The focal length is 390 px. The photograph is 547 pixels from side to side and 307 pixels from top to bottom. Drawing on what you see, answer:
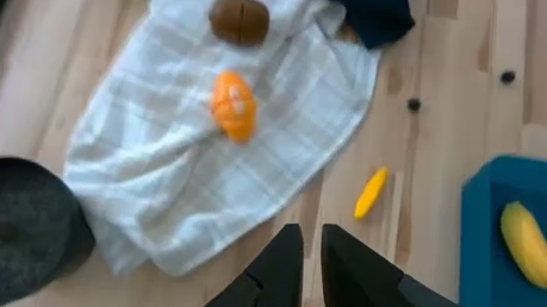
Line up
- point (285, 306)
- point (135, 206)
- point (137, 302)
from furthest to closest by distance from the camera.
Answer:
point (137, 302), point (135, 206), point (285, 306)

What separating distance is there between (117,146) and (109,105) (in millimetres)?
45

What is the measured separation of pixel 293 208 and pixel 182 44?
0.726 ft

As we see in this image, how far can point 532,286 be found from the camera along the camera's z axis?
1.279 feet

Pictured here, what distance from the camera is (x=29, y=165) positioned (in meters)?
0.327

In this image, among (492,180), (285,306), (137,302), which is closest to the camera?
(285,306)

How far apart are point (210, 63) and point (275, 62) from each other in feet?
0.244

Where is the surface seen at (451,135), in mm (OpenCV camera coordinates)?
(206, -21, 444)

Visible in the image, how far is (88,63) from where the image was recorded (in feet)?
1.504

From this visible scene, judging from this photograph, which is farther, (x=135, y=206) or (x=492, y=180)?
(x=492, y=180)

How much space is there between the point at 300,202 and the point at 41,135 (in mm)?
296

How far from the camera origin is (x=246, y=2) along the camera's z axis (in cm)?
42.2

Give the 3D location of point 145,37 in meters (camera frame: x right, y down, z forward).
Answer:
(-0.139, -0.127, 0.433)

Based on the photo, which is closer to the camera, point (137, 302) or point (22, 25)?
point (137, 302)

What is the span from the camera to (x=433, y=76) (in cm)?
46.5

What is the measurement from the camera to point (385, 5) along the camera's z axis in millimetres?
443

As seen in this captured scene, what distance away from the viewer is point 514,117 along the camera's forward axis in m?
0.452

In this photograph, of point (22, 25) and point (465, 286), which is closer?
point (465, 286)

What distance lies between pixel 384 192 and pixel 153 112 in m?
0.263

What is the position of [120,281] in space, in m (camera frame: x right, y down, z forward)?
(-0.155, 0.131, 0.388)

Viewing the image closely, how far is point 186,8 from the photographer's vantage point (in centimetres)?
45.1

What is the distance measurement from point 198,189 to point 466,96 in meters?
0.331

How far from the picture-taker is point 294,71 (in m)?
0.453
